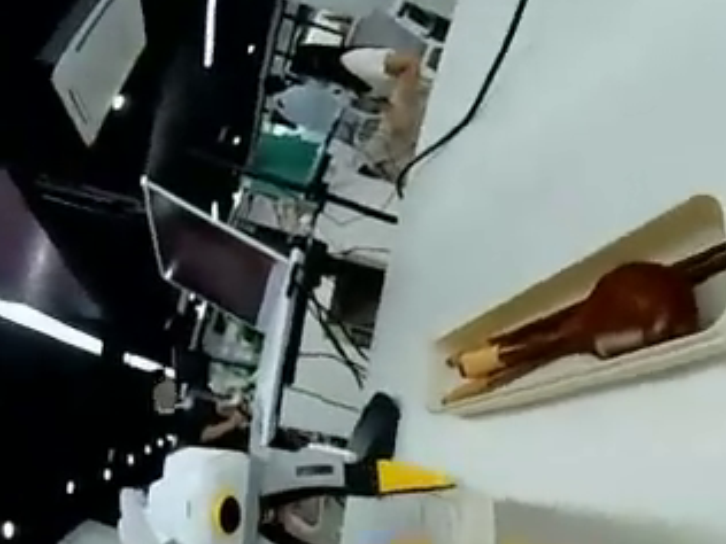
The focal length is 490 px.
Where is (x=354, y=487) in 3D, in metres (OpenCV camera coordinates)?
(-0.009, 0.135, 0.285)

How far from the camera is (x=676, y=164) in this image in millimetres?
176

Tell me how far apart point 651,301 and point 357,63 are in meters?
2.38

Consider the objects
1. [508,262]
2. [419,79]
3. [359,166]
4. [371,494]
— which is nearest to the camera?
[371,494]

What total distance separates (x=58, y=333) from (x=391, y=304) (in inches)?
160.64

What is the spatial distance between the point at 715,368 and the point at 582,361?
0.07 metres

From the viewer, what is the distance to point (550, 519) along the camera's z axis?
186 mm

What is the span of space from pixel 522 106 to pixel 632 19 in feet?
0.44

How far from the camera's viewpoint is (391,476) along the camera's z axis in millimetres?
281

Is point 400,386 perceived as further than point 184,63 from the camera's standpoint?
No

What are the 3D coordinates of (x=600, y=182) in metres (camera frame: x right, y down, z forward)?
(0.122, -0.050, 0.230)

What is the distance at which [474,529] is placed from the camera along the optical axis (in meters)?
0.10

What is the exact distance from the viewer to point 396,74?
7.307ft

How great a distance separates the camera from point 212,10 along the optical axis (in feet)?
15.86

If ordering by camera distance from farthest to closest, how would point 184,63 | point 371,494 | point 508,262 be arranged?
1. point 184,63
2. point 508,262
3. point 371,494

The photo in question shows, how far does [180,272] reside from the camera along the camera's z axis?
34.71 inches

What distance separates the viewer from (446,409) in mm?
309

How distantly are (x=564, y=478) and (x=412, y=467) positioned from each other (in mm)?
117

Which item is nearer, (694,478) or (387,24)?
(694,478)

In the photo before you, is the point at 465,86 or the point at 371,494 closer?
the point at 371,494

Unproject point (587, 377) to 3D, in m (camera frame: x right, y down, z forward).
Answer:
(0.086, 0.040, 0.171)

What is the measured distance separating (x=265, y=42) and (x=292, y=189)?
554.9cm

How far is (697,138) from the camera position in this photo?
0.17 m
